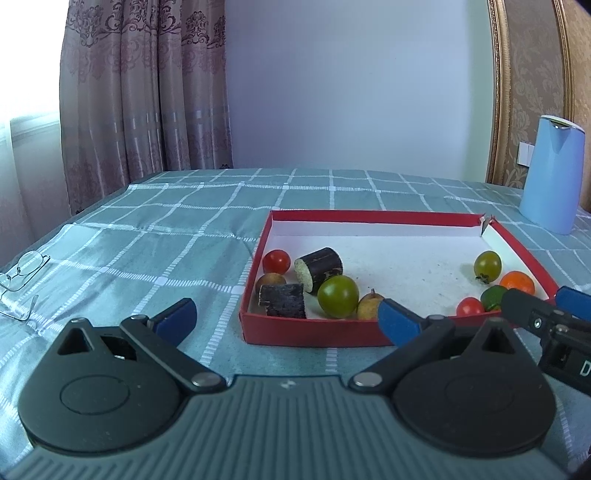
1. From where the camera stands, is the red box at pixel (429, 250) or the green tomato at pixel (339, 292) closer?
Between the red box at pixel (429, 250) and the green tomato at pixel (339, 292), the lens is nearest to the green tomato.
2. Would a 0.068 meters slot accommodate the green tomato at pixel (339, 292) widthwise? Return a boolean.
true
